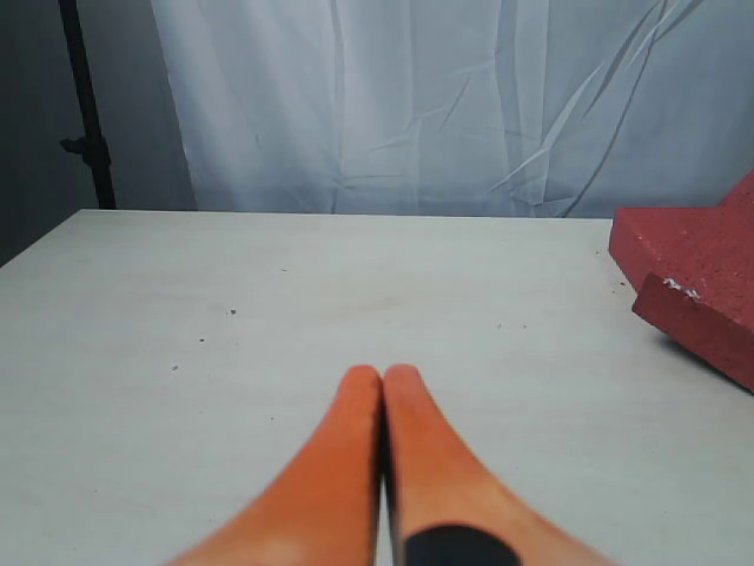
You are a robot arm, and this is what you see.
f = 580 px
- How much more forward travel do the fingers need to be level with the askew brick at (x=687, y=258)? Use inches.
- 13.8 inches.
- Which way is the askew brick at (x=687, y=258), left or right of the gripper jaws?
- Right.
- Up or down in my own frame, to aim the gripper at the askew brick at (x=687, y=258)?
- Down.
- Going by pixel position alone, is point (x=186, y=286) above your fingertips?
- Yes.
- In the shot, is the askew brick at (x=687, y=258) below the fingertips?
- No.
